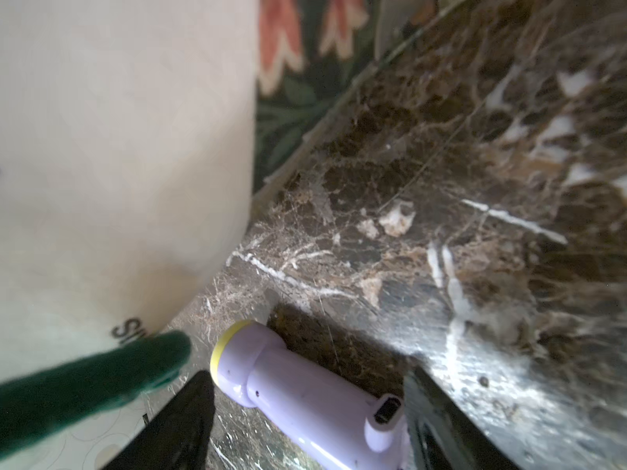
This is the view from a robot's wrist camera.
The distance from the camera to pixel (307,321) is 170 mm.
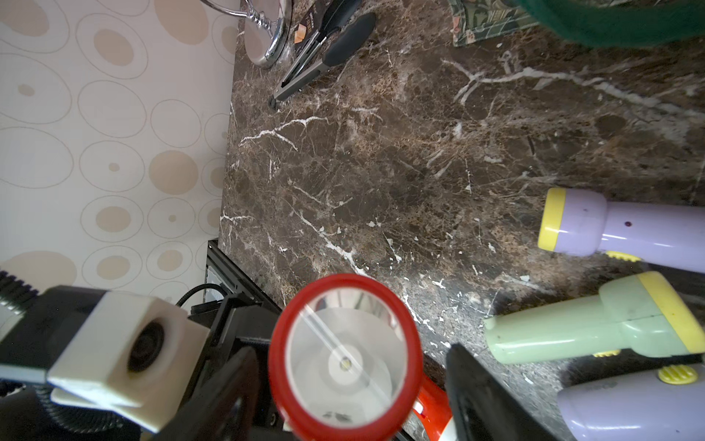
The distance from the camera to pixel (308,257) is 429 mm.
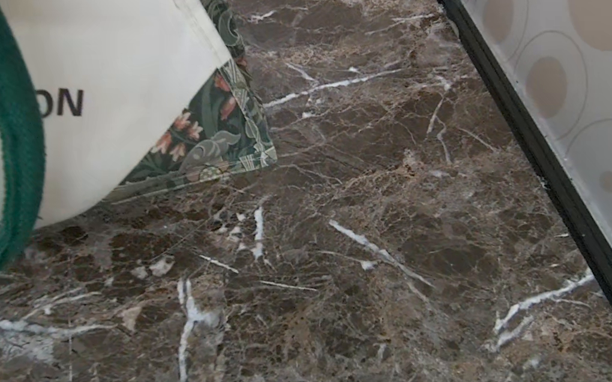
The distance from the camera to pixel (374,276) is 283 mm.
